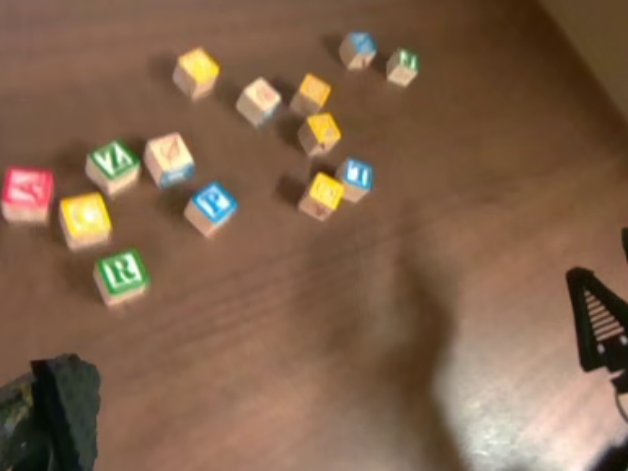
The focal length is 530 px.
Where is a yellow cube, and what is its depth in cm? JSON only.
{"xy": [84, 211], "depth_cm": 41.7}
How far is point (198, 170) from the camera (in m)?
0.516
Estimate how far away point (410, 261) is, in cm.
58.5
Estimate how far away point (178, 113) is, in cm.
53.6
